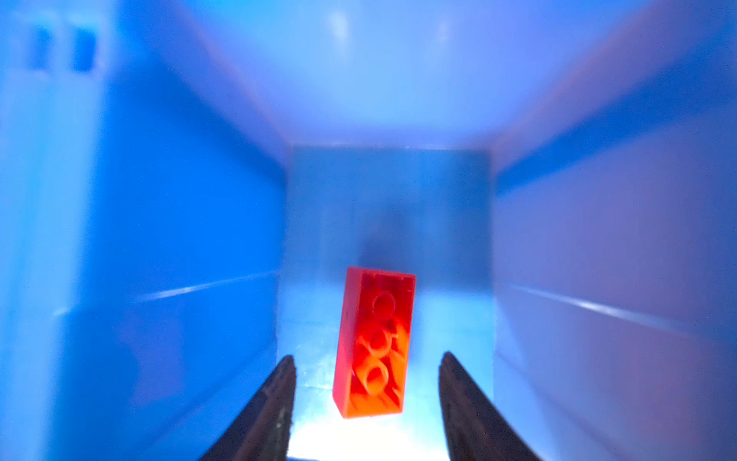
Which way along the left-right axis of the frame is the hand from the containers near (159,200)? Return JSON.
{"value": "right"}
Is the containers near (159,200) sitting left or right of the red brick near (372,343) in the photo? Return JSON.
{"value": "left"}
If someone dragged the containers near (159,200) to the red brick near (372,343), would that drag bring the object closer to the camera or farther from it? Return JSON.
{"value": "farther"}
